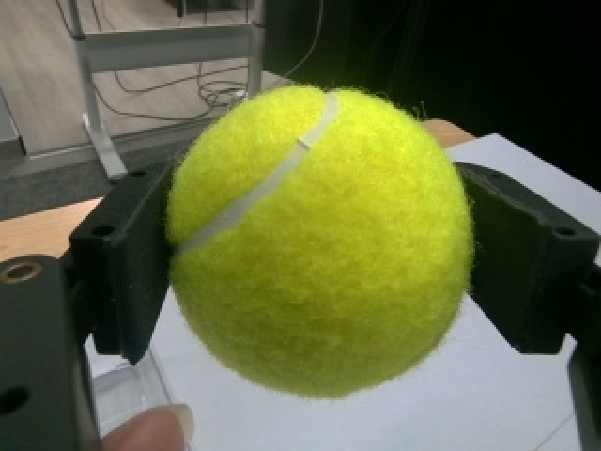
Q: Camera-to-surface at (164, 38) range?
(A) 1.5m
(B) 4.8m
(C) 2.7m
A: (A)
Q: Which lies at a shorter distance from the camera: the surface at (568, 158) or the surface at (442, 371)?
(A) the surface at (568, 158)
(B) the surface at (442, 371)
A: (B)
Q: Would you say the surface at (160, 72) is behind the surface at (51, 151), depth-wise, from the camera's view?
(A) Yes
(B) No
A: (A)
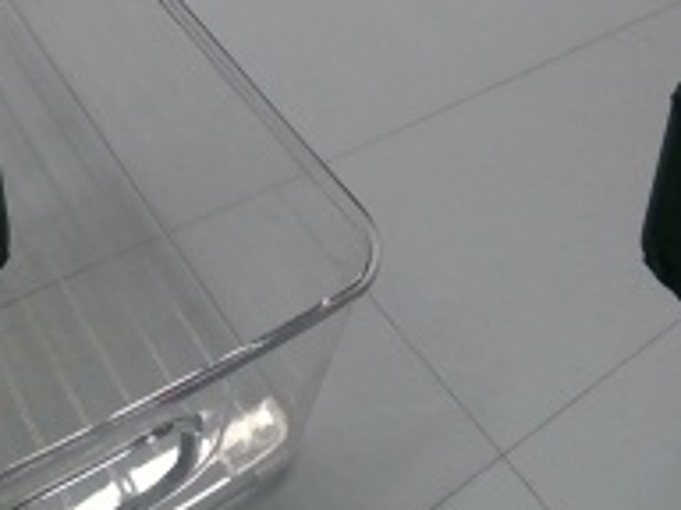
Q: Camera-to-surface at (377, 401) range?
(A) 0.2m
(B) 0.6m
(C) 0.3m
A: (A)
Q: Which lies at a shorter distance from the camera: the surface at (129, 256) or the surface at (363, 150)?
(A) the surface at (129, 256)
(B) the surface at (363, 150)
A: (A)
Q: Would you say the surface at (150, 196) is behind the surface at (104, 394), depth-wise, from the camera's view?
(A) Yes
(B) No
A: (A)
